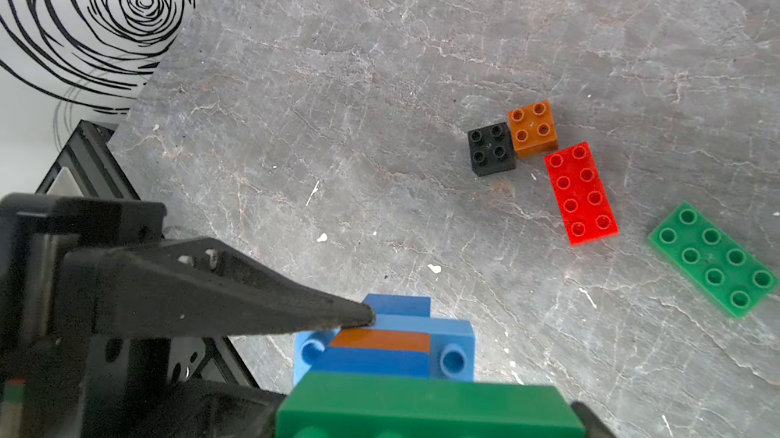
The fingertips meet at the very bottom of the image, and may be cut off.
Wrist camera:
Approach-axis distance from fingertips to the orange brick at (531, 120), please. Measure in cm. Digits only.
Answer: 23.0
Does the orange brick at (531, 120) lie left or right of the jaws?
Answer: right
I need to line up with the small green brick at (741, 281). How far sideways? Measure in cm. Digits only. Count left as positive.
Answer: -18.4
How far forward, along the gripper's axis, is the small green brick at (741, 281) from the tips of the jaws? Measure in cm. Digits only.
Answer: 12.4
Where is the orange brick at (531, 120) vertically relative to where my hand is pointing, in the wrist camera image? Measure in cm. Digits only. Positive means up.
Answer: 0.4
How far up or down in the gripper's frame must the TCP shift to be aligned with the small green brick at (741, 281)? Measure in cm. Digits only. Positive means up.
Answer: -5.5
